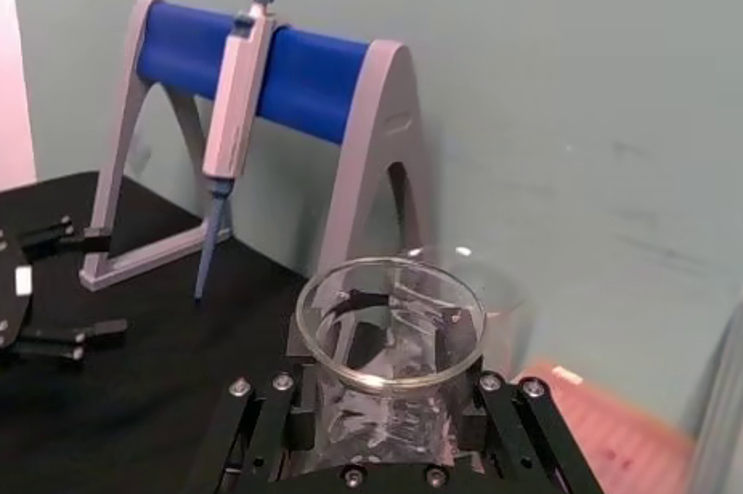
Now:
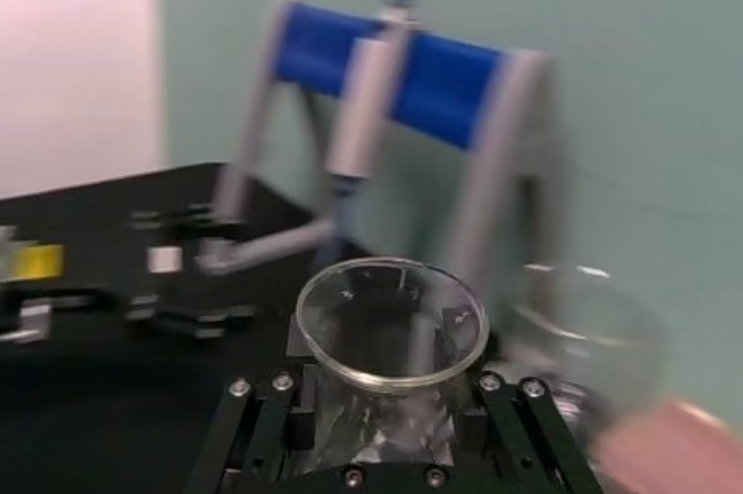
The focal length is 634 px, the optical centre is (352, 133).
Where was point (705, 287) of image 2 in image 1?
[562, 255]
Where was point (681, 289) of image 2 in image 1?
[542, 259]
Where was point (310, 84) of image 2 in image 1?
[174, 83]
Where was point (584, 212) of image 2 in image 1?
[453, 194]
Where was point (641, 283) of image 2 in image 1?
[507, 257]
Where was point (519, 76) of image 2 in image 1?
[377, 65]
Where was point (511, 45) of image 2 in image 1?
[374, 36]
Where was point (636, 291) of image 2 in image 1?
[503, 265]
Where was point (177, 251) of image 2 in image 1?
[34, 269]
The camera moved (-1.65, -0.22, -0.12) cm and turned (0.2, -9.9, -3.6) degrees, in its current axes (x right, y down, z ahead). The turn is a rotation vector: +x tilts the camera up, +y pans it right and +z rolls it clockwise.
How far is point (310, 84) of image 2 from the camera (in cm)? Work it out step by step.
Match in image 1: (174, 83)
Lens distortion: small
Corrected for the turn = (174, 83) rotated by (-0.2, 9.9, 3.6) degrees = (291, 79)
Parallax in x = 291 - 310 = -19 px
Pixels from centre = 291 - 352 = -61 px
Depth = (focal length * move right - pixels from centre * move ahead) / parallax = (634 * (-1.65) - (-61) * (-0.12)) / (-19) = (-1046.1 - 7.32) / (-19) = -1053.42 / (-19) = 55.4 cm
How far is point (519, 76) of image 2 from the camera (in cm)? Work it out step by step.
Match in image 1: (377, 65)
Lens distortion: small
Corrected for the turn = (377, 65) rotated by (-0.2, 9.9, 3.6) degrees = (493, 71)
Parallax in x = 493 - 519 = -26 px
Pixels from centre = 493 - 352 = 141 px
Depth = (focal length * move right - pixels from centre * move ahead) / parallax = (634 * (-1.65) - 141 * (-0.12)) / (-26) = (-1046.1 - (-16.92)) / (-26) = -1029.18 / (-26) = 39.6 cm
